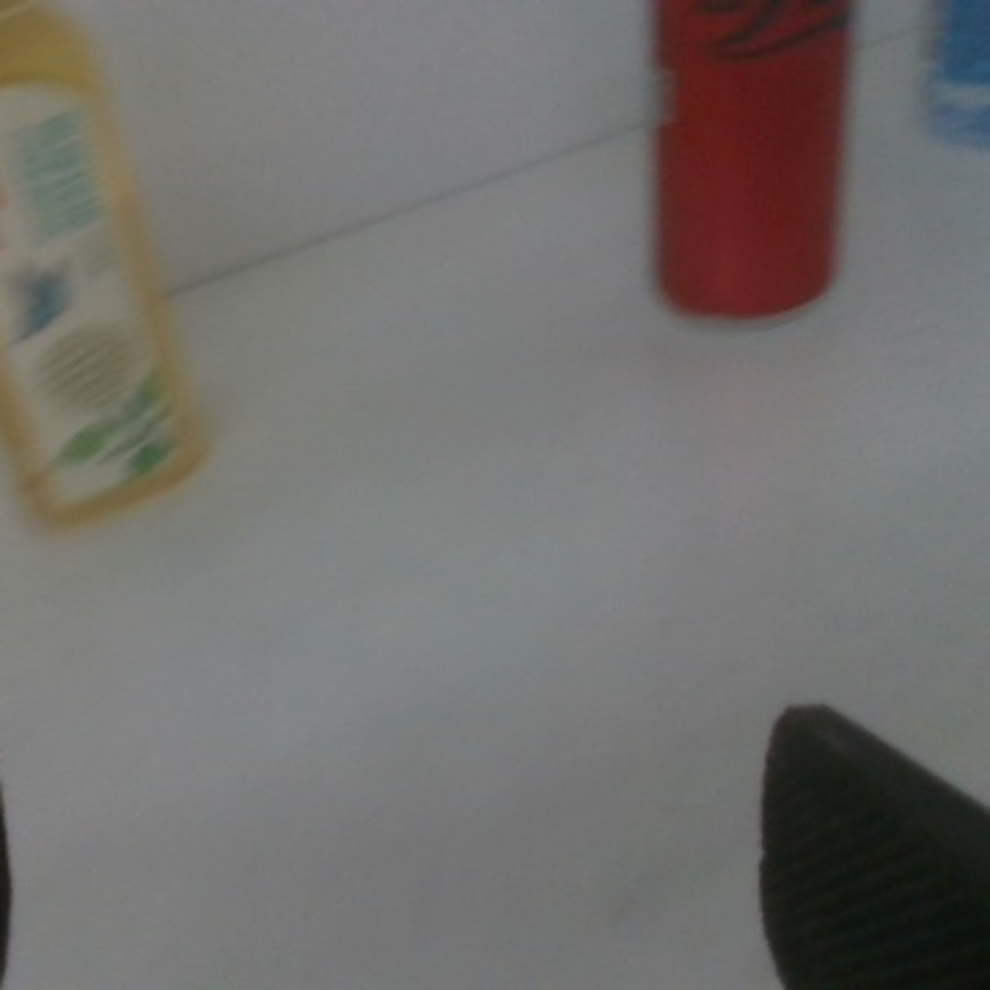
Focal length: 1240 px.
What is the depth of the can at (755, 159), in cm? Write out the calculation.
Physical span ≈ 5.2 cm
Opposite edges: (655, 159), (840, 159)
Apparent span = 840 - 655 = 185 px
Distance = focal length × physical span / apparent span = 1240 × 5.2 / 185 = 34.9 cm
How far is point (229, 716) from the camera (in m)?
0.313
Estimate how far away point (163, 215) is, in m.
0.514
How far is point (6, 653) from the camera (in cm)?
35.4
